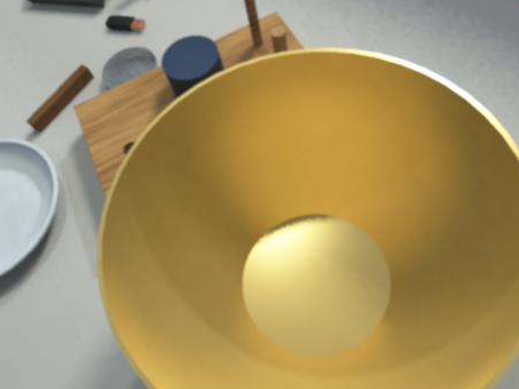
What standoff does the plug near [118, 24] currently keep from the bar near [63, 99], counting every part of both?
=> roughly 61 millimeters
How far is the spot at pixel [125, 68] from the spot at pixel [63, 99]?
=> roughly 68 millimeters
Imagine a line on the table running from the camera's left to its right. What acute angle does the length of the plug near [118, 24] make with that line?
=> roughly 16 deg
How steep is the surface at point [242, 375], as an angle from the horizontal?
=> roughly 57 deg
